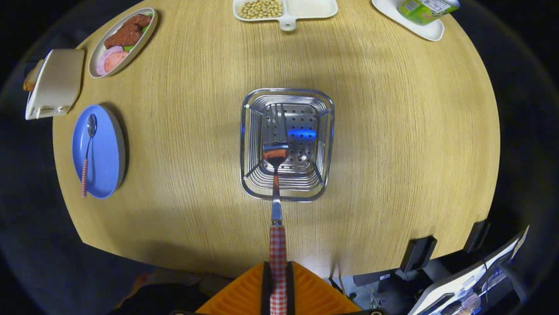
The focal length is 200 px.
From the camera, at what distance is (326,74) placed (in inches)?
9.68

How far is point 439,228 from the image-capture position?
0.880 ft

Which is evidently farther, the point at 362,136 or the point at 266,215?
the point at 266,215

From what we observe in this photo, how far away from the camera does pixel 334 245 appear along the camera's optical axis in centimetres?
29.4

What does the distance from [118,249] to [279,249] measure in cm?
50.8

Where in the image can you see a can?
(426, 4)

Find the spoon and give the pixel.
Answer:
(86, 153)

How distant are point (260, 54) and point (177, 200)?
0.943 feet

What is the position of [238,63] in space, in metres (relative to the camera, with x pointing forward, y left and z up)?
(0.253, 0.057, 0.154)

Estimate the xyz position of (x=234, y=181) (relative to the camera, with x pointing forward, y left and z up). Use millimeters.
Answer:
(284, 65, -39)

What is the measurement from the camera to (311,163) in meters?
0.265

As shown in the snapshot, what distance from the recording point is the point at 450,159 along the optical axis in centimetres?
24.2

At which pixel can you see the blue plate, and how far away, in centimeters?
(110, 164), 29.2 centimeters

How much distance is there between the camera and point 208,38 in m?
0.250

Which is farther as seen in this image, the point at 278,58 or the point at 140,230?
the point at 140,230

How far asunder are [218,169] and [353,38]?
0.971 feet

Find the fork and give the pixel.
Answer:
(278, 224)

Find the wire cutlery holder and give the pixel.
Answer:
(257,138)

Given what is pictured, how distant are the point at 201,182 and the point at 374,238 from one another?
0.297 meters

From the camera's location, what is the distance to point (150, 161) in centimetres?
29.2

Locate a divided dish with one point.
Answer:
(311, 8)

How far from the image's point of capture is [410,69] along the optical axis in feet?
0.746
